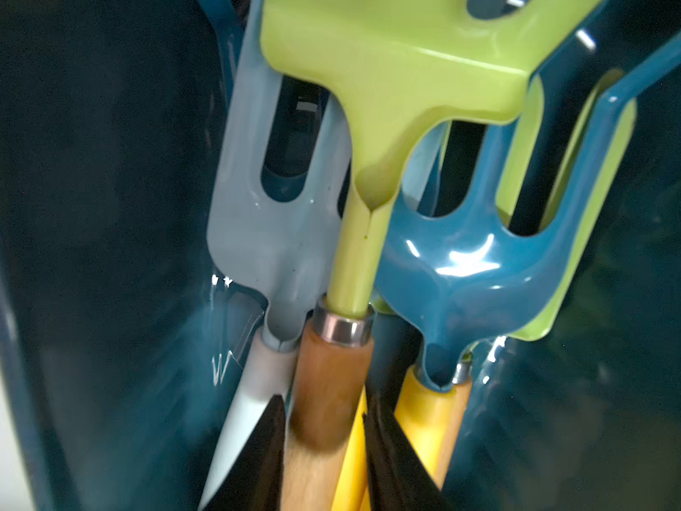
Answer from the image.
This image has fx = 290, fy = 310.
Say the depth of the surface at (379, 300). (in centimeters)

Around 11.1 centimeters

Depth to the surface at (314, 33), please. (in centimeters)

Around 6.7 centimeters

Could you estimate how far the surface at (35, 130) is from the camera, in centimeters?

Around 5.8 centimeters

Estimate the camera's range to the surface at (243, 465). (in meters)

Around 0.064 meters

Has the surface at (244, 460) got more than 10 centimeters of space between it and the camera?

No

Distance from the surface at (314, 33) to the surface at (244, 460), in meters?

Around 0.095 meters

